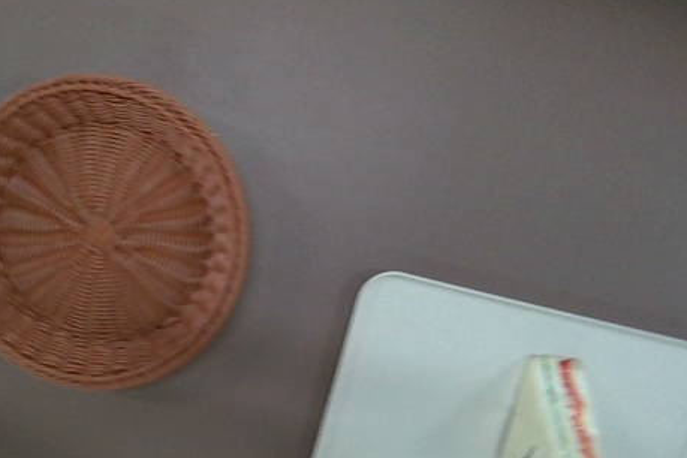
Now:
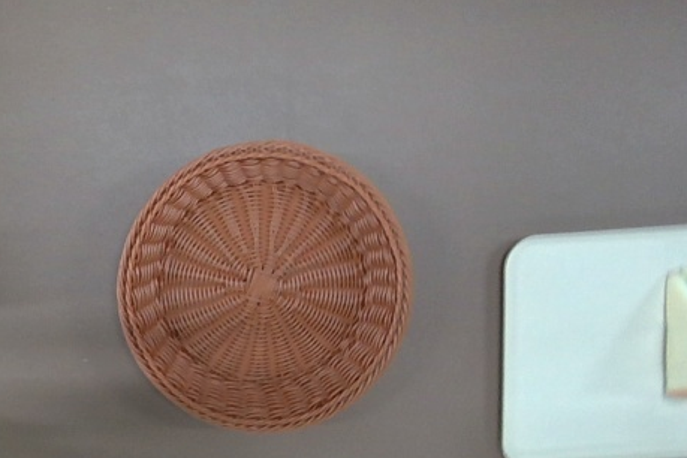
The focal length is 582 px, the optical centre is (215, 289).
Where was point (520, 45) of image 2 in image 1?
[441, 66]
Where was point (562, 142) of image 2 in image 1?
[457, 182]
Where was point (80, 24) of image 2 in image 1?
out of view
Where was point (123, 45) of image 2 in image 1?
out of view
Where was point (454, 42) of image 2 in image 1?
[372, 42]
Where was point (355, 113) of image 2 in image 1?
[249, 85]
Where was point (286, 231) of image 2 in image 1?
[140, 185]
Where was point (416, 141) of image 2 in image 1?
[305, 134]
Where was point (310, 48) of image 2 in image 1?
[221, 4]
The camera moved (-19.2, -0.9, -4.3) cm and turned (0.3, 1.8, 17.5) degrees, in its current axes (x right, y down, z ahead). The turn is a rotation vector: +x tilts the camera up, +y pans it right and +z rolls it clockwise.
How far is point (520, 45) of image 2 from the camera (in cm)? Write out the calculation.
In image 1: (441, 66)
Lens distortion: small
With the camera's turn undone = (441, 66) rotated by (-0.3, -1.8, -17.5) degrees = (344, 17)
Disparity in x = 344 - 520 = -176 px
Pixels from centre = 344 - 215 = 129 px
Depth = (focal length * move right - pixels from centre * move ahead) / disparity = (582 * (-19.2) - 129 * (-4.3)) / (-176) = (-11174.4 - (-554.7)) / (-176) = -10619.7 / (-176) = 60.3 cm
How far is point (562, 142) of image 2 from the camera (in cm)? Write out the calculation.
In image 1: (457, 182)
Lens distortion: small
With the camera's turn undone = (457, 182) rotated by (-0.3, -1.8, -17.5) degrees = (394, 122)
Disparity in x = 394 - 562 = -168 px
Pixels from centre = 394 - 215 = 179 px
Depth = (focal length * move right - pixels from centre * move ahead) / disparity = (582 * (-19.2) - 179 * (-4.3)) / (-168) = (-11174.4 - (-769.7)) / (-168) = -10404.7 / (-168) = 61.9 cm
